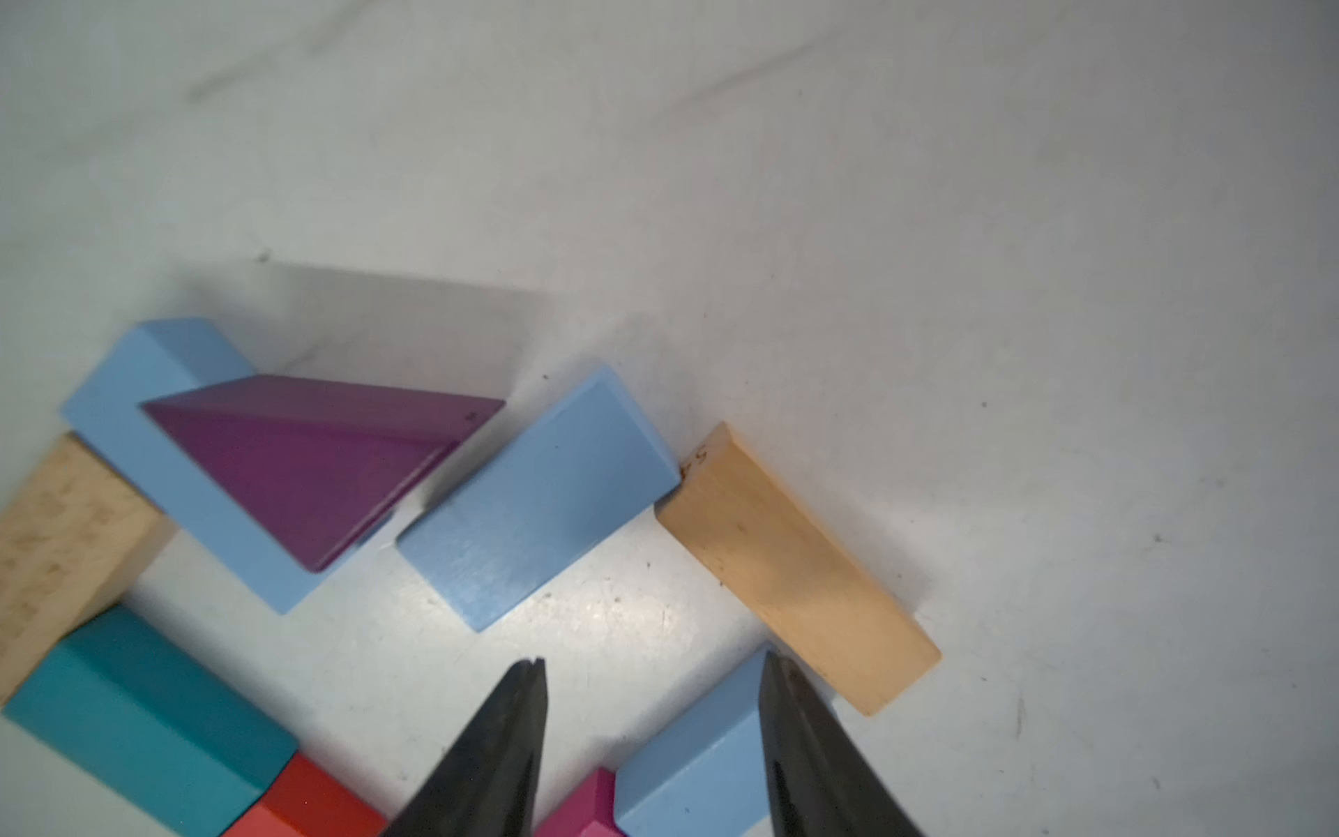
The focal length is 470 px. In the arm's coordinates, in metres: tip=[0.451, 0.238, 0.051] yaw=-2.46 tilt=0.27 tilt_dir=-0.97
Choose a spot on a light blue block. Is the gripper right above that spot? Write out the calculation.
Light blue block: pixel (146, 377)
Spot straight below the gripper: (656, 599)
Offset right in the image ≈ -0.104 m
Offset up in the image ≈ 0.057 m
Image right, in the arm's axes = (cos(yaw), sin(yaw)) = (cos(-2.46), sin(-2.46)) = (-0.777, -0.630)
Image up, in the arm's axes = (-sin(yaw), cos(yaw)) = (0.630, -0.777)
Move = offset right * image right + offset up * image up = -0.104 * (-0.777, -0.630) + 0.057 * (0.630, -0.777) = (0.117, 0.021) m
New position = tip + move = (0.451, 0.238) + (0.117, 0.021) = (0.568, 0.259) m
Length of the move = sqrt(0.117^2 + 0.021^2) = 0.119 m
Lined up (within 0.02 m)? 0.119 >= 0.02, so no
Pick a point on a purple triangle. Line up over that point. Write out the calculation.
Purple triangle: pixel (312, 464)
Spot straight below the gripper: (656, 599)
Offset right in the image ≈ -0.063 m
Offset up in the image ≈ 0.045 m
Image right, in the arm's axes = (cos(yaw), sin(yaw)) = (cos(-2.46), sin(-2.46)) = (-0.777, -0.630)
Image up, in the arm's axes = (-sin(yaw), cos(yaw)) = (0.630, -0.777)
Move = offset right * image right + offset up * image up = -0.063 * (-0.777, -0.630) + 0.045 * (0.630, -0.777) = (0.077, 0.005) m
New position = tip + move = (0.451, 0.238) + (0.077, 0.005) = (0.528, 0.243) m
Length of the move = sqrt(0.077^2 + 0.005^2) = 0.077 m
Already lined up (within 0.02 m)? 0.077 >= 0.02, so no
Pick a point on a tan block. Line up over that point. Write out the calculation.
Tan block: pixel (789, 566)
Spot straight below the gripper: (656, 599)
Offset right in the image ≈ 0.029 m
Offset up in the image ≈ 0.017 m
Image right, in the arm's axes = (cos(yaw), sin(yaw)) = (cos(-2.46), sin(-2.46)) = (-0.777, -0.630)
Image up, in the arm's axes = (-sin(yaw), cos(yaw)) = (0.630, -0.777)
Move = offset right * image right + offset up * image up = 0.029 * (-0.777, -0.630) + 0.017 * (0.630, -0.777) = (-0.012, -0.031) m
New position = tip + move = (0.451, 0.238) + (-0.012, -0.031) = (0.439, 0.207) m
Length of the move = sqrt((-0.012)^2 + (-0.031)^2) = 0.033 m
Already lined up (within 0.02 m)? 0.033 >= 0.02, so no
